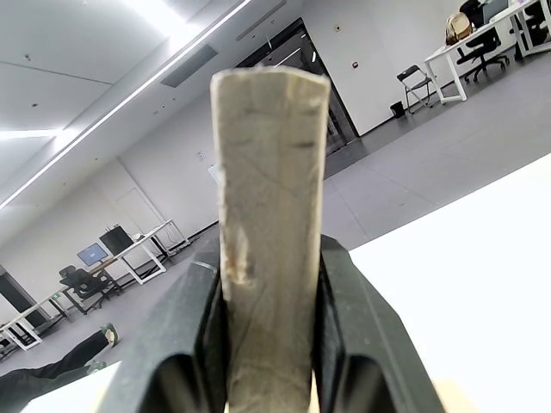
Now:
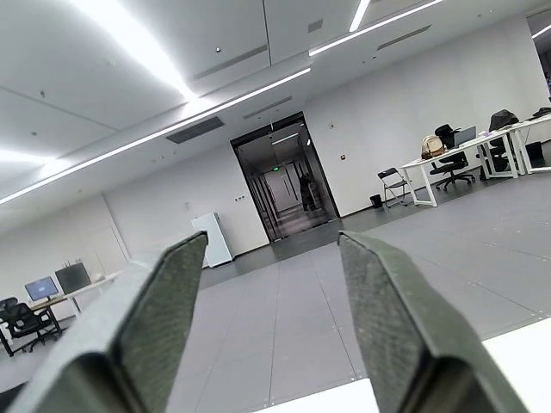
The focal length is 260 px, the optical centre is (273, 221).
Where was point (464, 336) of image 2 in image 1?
on the gripper
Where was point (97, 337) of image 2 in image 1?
on the gripper
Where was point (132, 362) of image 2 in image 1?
on the gripper
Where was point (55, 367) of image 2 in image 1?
on the gripper
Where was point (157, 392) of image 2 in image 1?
on the gripper
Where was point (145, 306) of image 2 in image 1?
on the gripper
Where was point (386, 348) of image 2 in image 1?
on the gripper
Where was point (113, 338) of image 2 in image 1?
on the gripper
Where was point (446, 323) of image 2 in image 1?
on the gripper
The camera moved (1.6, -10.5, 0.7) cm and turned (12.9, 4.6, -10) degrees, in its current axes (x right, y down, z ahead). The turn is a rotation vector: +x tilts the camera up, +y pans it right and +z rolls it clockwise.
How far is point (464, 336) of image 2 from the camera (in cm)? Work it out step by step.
Same point in image 1: it moves with the camera, so can't triangulate
Estimated depth ≈ 4.7 cm
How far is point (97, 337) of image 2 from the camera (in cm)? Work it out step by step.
Same point in image 1: it moves with the camera, so can't triangulate
Estimated depth ≈ 5.3 cm
